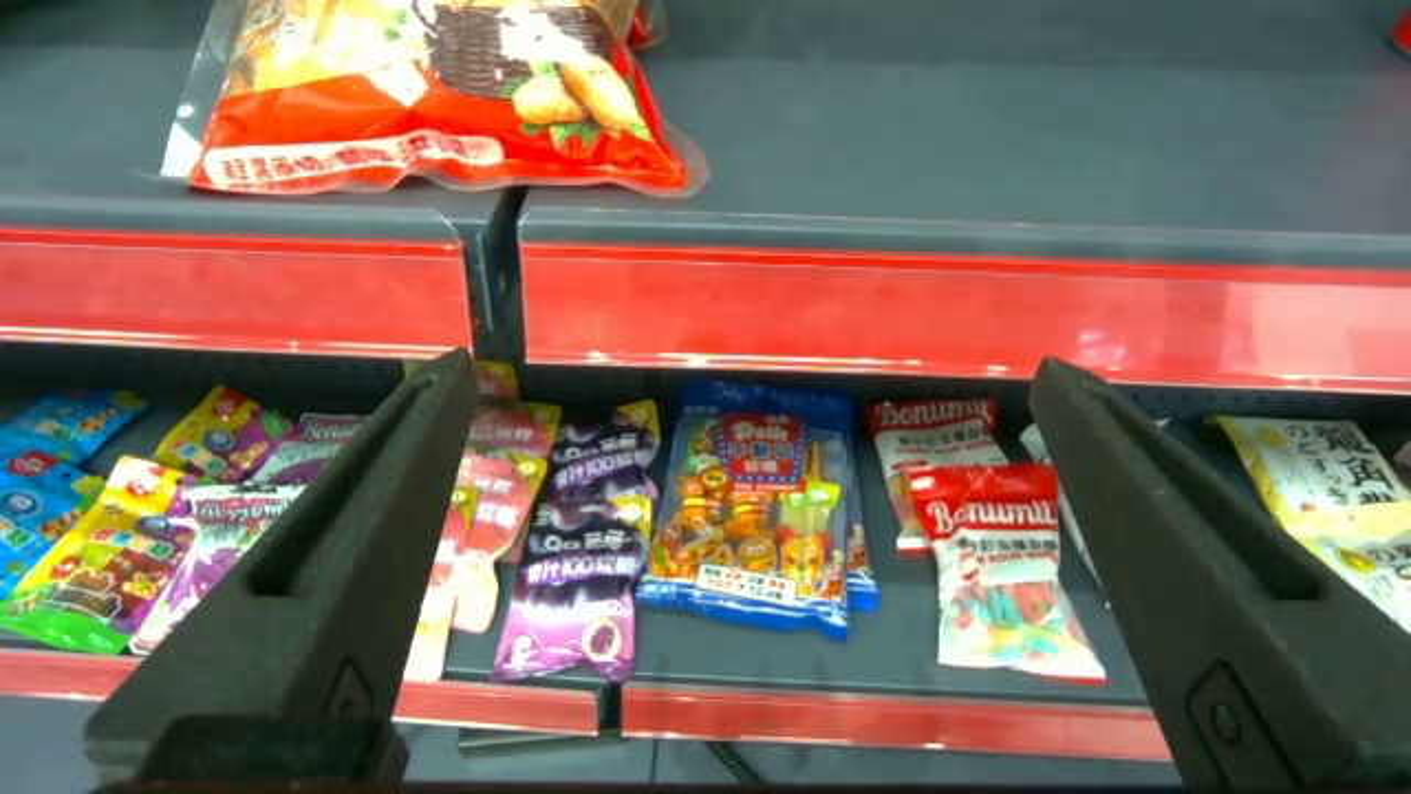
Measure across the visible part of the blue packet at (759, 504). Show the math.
True size ≈ 12.5 cm
Endpoints: (666, 490), (847, 518)
Size in the image = sqrt((847 - 666)^2 + (518 - 490)^2) = 183 px
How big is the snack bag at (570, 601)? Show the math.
True size ≈ 11.3 cm
Endpoints: (563, 670), (582, 501)
Size in the image = sqrt((582 - 563)^2 + (670 - 501)^2) = 170 px
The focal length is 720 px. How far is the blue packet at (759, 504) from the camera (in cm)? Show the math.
Depth = focal length * true size / size in the image = 720 * 12.5 / 183 = 49.2 cm
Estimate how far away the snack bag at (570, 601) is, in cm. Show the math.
Depth = focal length * true size / size in the image = 720 * 11.3 / 170 = 47.9 cm
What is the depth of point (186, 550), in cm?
48.0
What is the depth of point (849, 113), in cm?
29.5
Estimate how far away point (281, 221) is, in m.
0.24
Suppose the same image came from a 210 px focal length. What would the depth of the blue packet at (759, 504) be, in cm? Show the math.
Depth = focal length * true size / size in the image = 210 * 12.5 / 183 = 14.3 cm
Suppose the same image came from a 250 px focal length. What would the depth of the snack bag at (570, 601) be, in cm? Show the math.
Depth = focal length * true size / size in the image = 250 * 11.3 / 170 = 16.6 cm
